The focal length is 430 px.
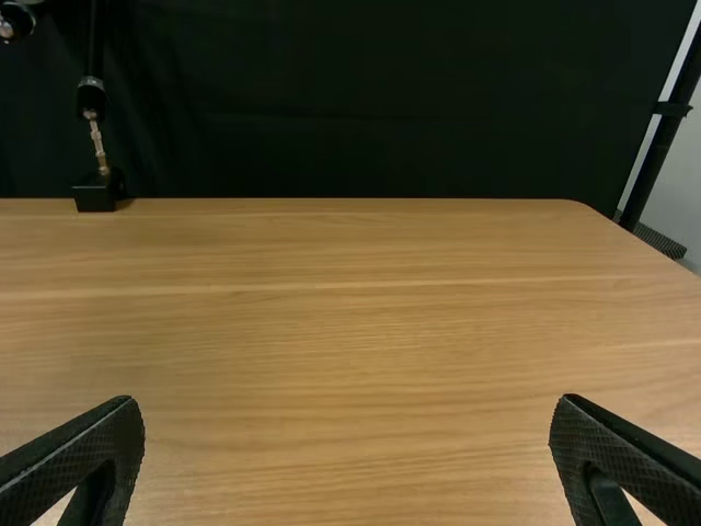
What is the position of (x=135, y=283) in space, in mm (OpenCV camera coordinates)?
(-202, 18, 409)

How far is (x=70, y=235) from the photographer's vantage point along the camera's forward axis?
1.598 ft

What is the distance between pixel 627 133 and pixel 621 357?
0.563 meters

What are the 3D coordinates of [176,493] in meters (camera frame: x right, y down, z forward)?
(-0.093, 0.128, 0.234)

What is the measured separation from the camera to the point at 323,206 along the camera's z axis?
1.953 ft

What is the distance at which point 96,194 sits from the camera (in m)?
0.533

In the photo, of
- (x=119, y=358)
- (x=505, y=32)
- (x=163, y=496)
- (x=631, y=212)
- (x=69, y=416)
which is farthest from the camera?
(x=631, y=212)

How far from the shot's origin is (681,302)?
1.411ft

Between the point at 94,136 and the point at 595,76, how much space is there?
0.757 m

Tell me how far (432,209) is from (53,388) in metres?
0.480

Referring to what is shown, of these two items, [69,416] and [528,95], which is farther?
[528,95]

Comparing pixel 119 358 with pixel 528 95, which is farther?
pixel 528 95

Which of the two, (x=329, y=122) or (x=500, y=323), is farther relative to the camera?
(x=329, y=122)

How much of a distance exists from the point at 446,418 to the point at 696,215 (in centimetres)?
166.0

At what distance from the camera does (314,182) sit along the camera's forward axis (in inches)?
28.60

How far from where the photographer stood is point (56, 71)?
0.589 metres

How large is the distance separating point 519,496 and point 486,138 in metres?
0.605

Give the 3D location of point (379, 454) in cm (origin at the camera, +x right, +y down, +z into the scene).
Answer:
(2.2, 11.8, 26.3)

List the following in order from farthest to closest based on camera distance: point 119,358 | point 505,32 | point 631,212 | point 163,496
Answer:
point 631,212, point 505,32, point 119,358, point 163,496

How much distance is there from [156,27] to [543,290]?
0.607 m

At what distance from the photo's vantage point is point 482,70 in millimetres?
661

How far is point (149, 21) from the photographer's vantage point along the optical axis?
0.581m

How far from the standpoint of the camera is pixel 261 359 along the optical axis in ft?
1.081
